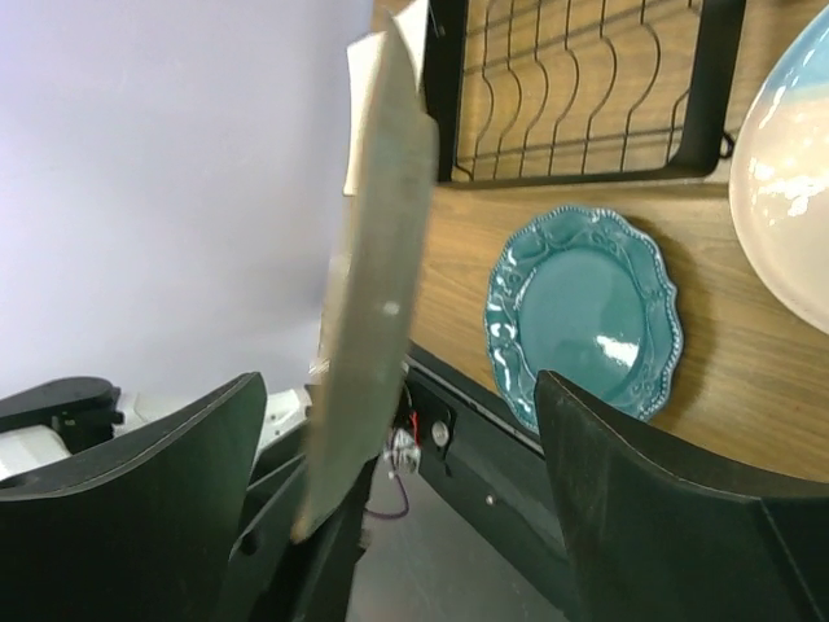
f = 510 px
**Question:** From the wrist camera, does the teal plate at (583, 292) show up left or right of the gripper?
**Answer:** right

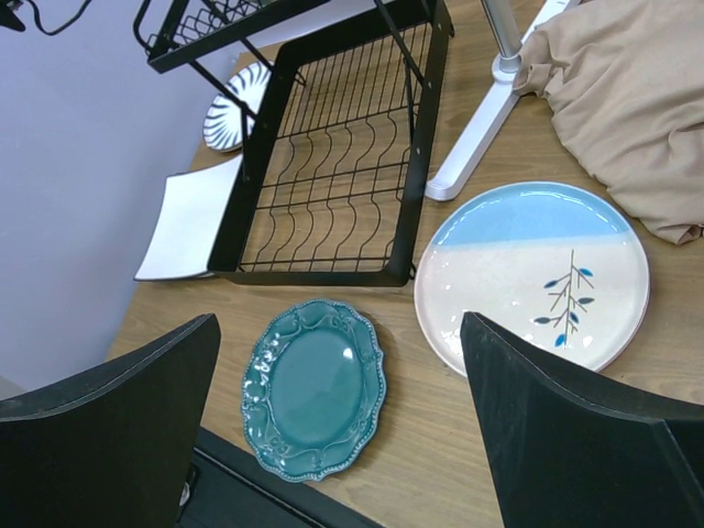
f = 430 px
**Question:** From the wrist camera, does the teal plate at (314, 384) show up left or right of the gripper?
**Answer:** left

